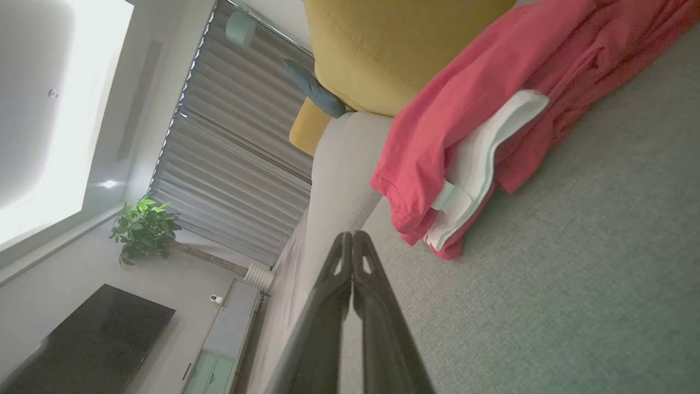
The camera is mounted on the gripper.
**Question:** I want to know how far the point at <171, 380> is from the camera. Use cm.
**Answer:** 224.7 cm

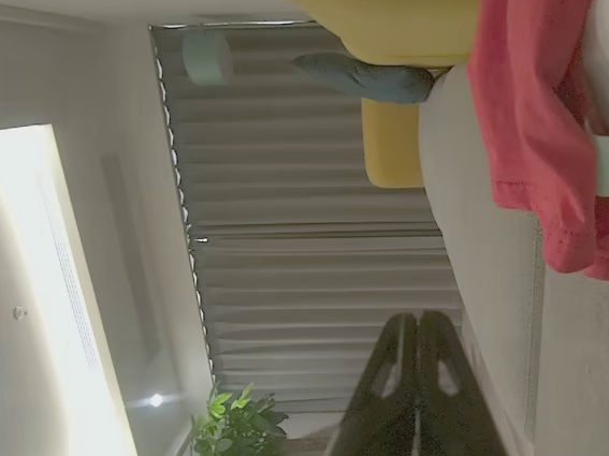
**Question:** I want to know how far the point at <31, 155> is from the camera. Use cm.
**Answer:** 312.9 cm

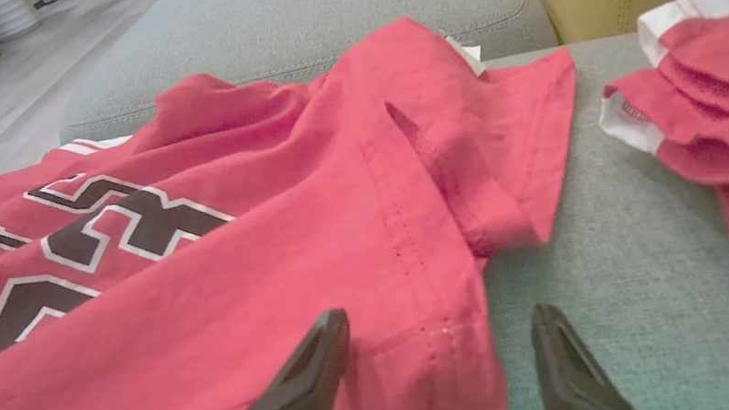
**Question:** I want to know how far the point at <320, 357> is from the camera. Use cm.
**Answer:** 9.0 cm

